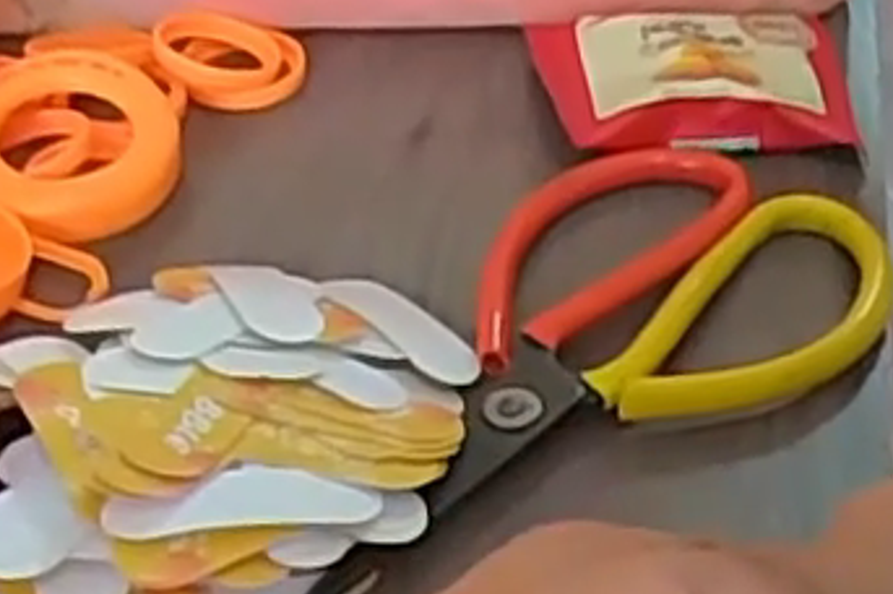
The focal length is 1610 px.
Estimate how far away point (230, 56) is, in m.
0.444
